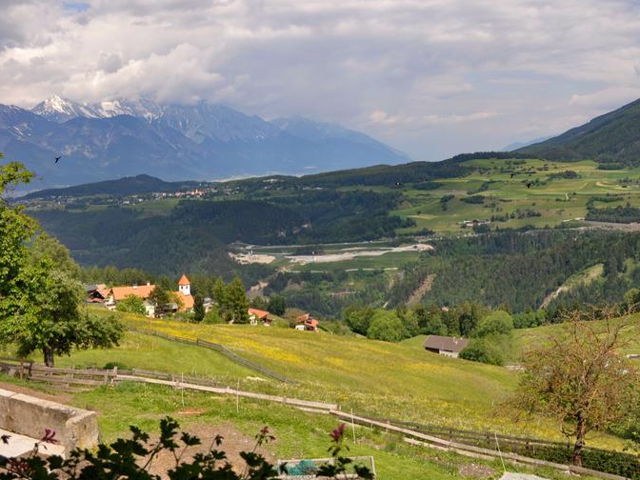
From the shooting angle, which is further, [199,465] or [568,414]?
[568,414]

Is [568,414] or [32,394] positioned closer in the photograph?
[32,394]

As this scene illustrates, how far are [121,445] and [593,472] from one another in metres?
22.6

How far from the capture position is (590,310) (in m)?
29.6

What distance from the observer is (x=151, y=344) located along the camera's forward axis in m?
51.7

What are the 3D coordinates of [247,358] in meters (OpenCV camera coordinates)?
(-6.24, 10.13, 51.95)

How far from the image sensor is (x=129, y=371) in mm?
26964

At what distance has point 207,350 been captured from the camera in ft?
171

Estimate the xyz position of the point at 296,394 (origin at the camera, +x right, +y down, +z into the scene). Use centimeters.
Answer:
(-128, 846, 3328)

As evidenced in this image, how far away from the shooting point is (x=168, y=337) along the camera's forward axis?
55.0 meters

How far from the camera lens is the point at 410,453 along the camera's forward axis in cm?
2097

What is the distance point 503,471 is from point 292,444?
7448 millimetres

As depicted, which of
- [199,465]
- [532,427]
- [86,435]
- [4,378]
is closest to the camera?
[199,465]

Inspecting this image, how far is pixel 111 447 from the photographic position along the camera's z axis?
171 inches

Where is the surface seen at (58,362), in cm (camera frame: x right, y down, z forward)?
(-1581, 738, 3668)

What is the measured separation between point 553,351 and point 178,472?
23046 mm

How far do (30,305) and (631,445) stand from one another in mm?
26333

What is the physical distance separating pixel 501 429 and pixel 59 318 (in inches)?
987

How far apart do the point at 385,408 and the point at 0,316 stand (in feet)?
71.5

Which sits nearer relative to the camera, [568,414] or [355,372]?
[568,414]

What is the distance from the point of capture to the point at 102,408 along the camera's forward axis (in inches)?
777

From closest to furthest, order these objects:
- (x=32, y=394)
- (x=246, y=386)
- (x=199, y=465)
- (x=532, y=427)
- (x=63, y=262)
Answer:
(x=199, y=465)
(x=32, y=394)
(x=246, y=386)
(x=532, y=427)
(x=63, y=262)

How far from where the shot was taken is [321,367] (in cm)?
5671
